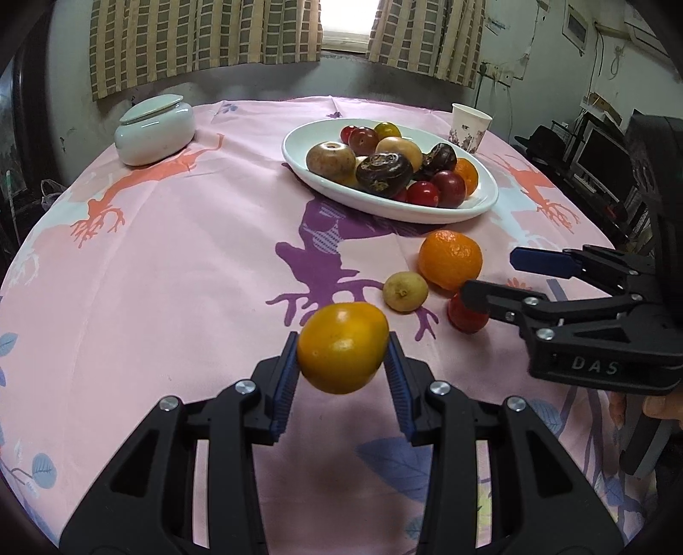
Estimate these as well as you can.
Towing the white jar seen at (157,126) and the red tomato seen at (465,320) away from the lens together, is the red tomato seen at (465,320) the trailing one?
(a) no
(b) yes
b
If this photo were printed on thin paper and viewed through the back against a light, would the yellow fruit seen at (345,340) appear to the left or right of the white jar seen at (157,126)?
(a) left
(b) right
a
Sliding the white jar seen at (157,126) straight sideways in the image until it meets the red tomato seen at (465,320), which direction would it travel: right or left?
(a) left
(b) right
b
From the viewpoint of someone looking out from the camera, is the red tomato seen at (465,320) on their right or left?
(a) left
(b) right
b
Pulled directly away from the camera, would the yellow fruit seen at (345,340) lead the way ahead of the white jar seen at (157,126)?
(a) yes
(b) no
b
